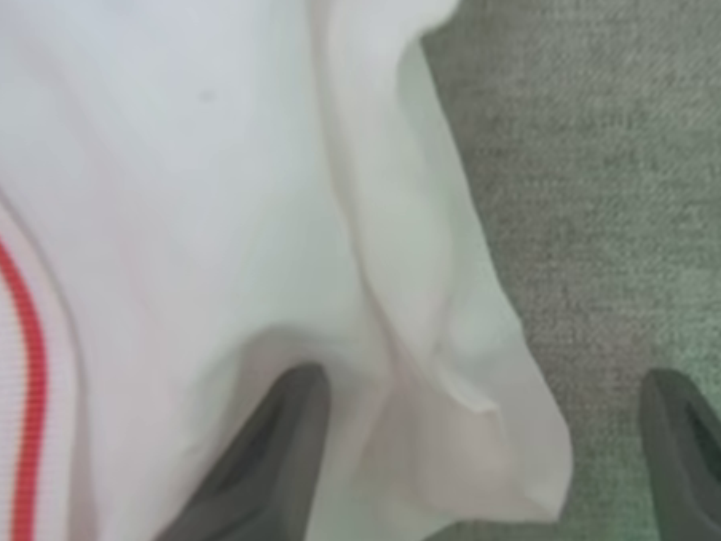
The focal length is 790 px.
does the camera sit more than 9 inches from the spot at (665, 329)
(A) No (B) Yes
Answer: (A) No
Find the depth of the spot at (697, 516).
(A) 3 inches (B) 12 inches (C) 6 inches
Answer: (A) 3 inches
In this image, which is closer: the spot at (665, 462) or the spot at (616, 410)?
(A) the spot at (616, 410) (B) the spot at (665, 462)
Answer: (B) the spot at (665, 462)
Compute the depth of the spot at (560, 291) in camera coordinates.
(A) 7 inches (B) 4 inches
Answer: (B) 4 inches
